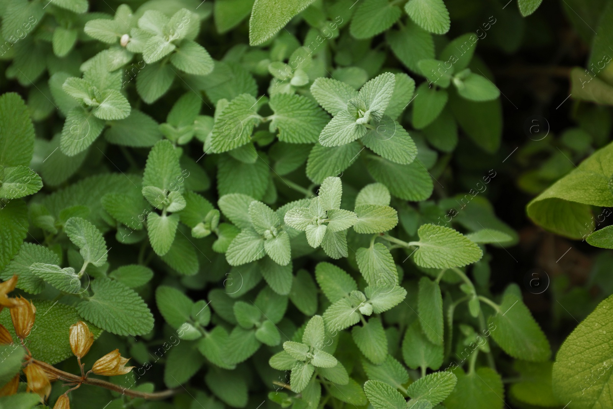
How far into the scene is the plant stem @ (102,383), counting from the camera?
approximately 8.7 inches

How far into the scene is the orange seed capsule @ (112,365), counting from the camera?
approximately 8.3 inches

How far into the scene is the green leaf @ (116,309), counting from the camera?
approximately 8.9 inches

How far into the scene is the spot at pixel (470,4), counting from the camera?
approximately 11.3 inches

